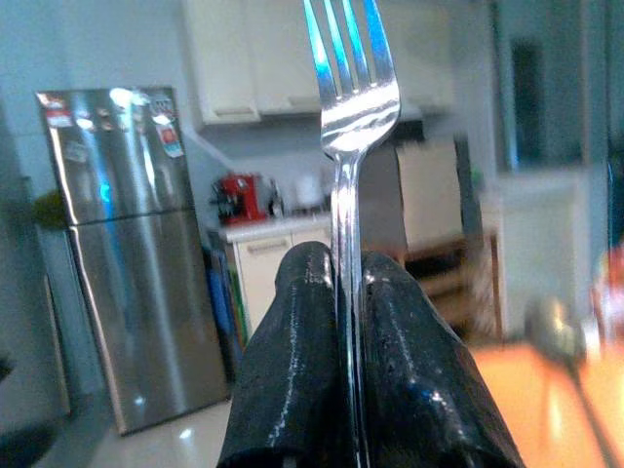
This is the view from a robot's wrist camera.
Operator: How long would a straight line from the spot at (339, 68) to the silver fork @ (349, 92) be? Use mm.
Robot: 7 mm.
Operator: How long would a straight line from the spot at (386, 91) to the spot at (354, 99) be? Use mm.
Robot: 10 mm.
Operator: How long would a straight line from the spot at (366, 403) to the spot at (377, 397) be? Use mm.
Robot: 4 mm.
